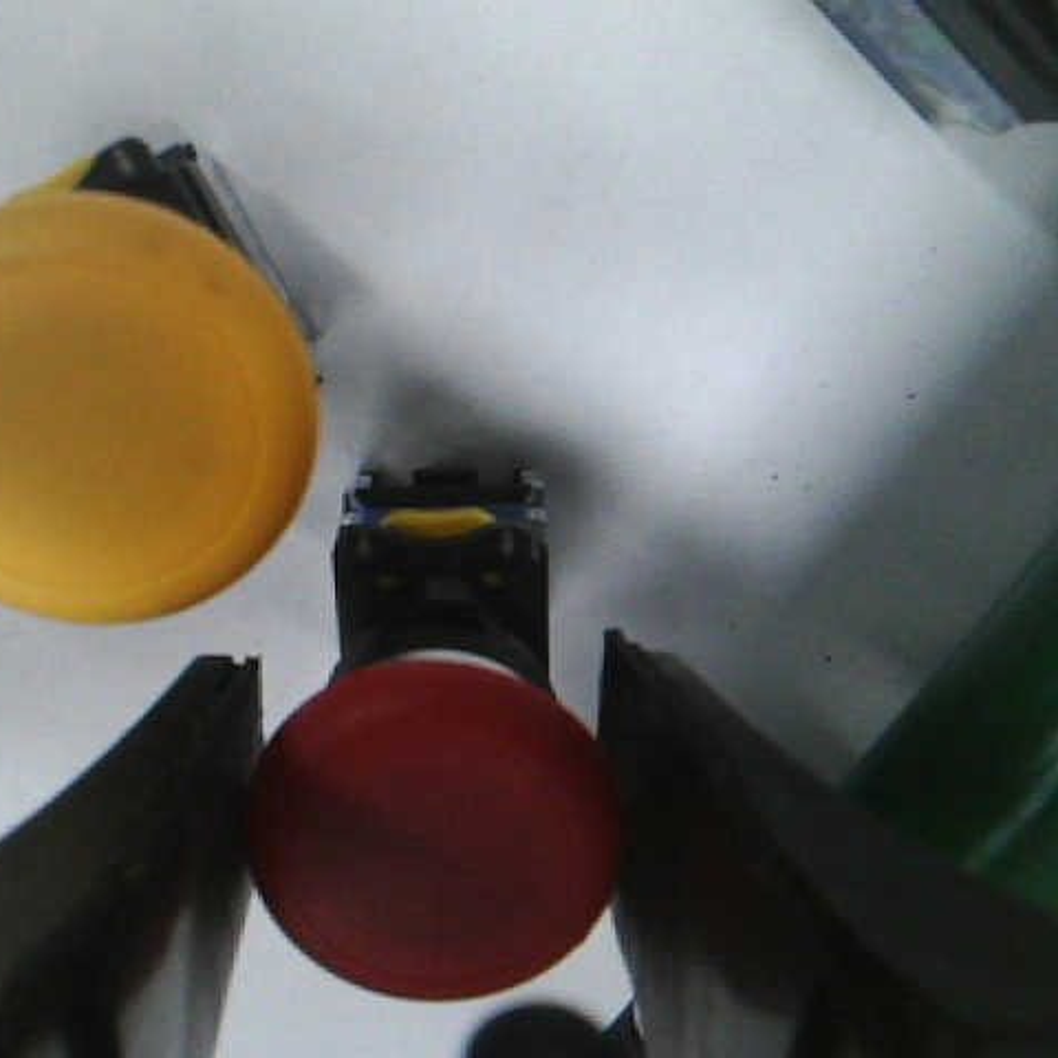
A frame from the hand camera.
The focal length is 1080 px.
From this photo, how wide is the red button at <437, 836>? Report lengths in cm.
About 3.6 centimeters across.
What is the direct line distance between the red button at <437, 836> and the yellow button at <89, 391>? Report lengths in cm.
~5.3 centimeters
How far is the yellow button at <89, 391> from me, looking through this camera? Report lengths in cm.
Looks like 9.1 centimeters.
